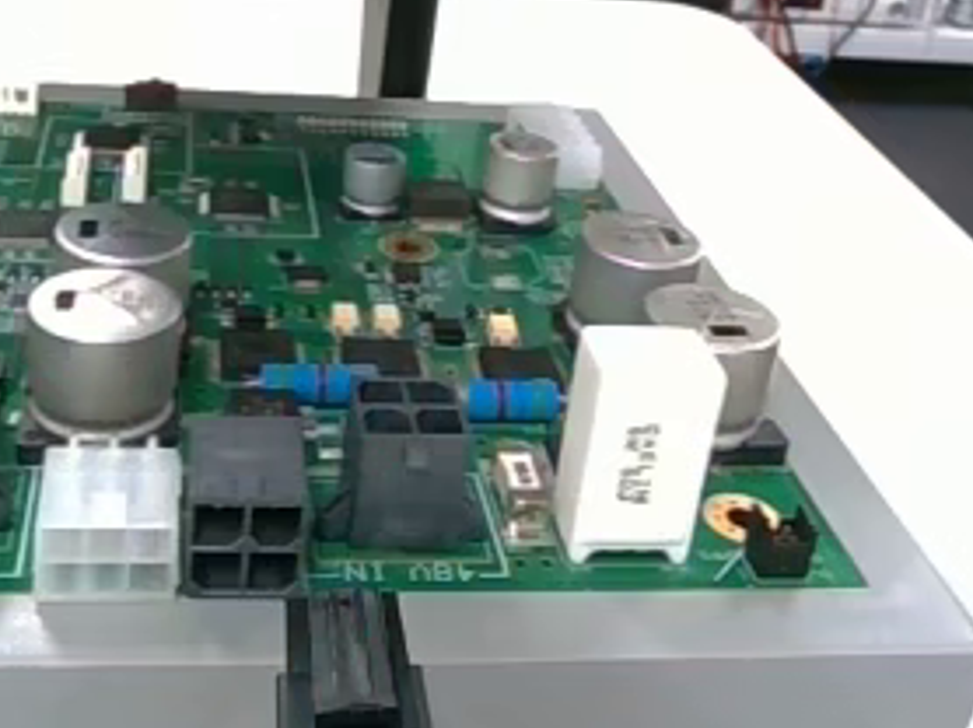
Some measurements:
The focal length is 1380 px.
the white block seen at (635,432) breadth	0.7 inches
sensor-to-black sockets seen at (250,530) distance	5.7 inches
the white block seen at (635,432) observed depth	6.0 inches
